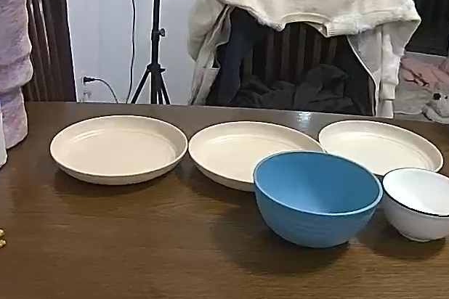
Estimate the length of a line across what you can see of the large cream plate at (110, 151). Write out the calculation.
True size ≈ 20.0 cm
Edges: (50, 150), (186, 150)
Size in the image = 186 - 50 = 136 px
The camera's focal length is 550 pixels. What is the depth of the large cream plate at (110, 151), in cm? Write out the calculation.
Distance = focal length × true size / size in the image = 550 × 20.0 / 136 = 80.9 cm
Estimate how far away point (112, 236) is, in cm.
61.1
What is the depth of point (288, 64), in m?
1.668
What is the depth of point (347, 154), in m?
0.844
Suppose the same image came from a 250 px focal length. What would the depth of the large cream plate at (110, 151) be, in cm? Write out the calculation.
Distance = focal length × true size / size in the image = 250 × 20.0 / 136 = 36.8 cm
